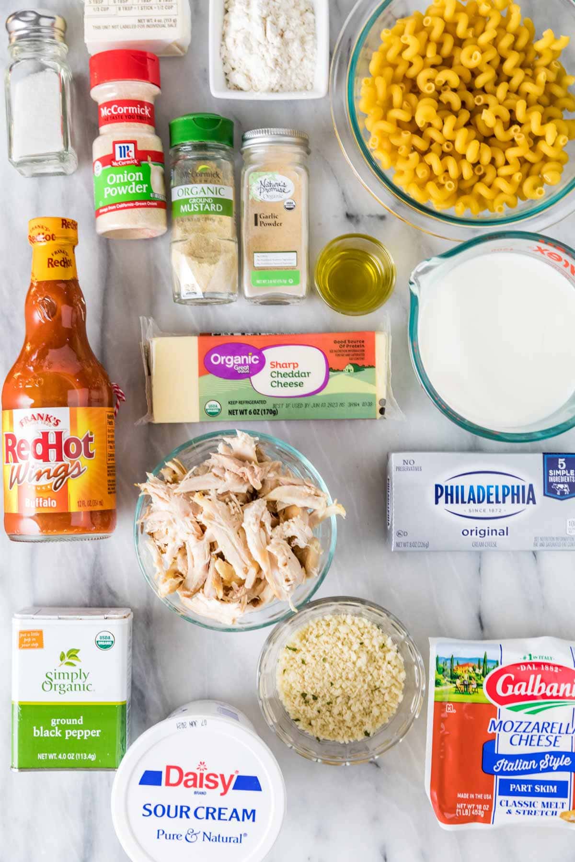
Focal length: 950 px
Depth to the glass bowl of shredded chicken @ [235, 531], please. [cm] 57.5 cm.
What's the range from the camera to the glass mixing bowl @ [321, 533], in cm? 63.2 cm.
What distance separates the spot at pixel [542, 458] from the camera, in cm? 64.7 cm.
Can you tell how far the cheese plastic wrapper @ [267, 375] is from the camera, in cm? 64.8 cm.
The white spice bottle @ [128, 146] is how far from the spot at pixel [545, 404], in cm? 32.0 cm.
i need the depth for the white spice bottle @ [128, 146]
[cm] 62.1 cm.
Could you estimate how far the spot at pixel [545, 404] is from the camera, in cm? 61.5 cm.
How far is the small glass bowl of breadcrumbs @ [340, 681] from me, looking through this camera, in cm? 62.0 cm.
